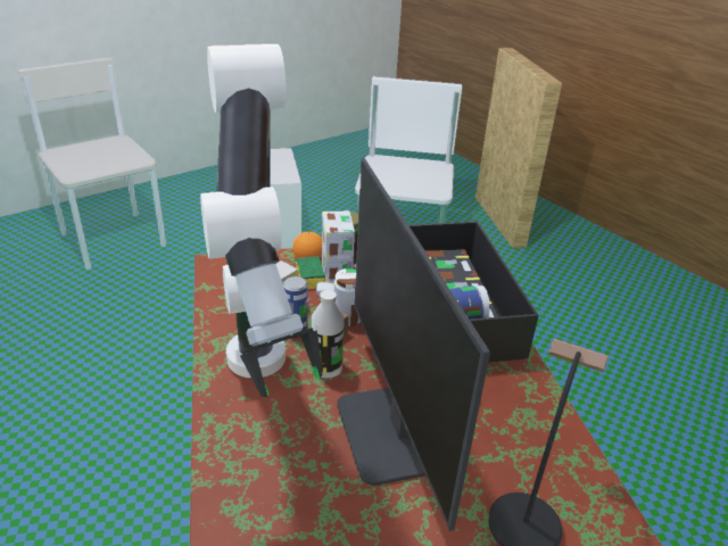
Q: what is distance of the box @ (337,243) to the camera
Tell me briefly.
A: Around 153 cm.
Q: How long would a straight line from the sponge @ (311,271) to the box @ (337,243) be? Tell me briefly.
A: Just about 11 cm.
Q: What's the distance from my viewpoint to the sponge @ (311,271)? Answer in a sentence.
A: The camera is 160 cm from the sponge @ (311,271).
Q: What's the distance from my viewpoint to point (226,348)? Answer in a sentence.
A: I'd estimate 135 cm.
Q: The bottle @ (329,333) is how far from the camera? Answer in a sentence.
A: It's about 127 cm away.
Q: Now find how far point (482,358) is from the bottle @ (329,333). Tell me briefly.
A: Somewhere around 55 cm.
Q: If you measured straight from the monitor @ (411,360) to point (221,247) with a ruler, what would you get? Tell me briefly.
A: roughly 35 cm
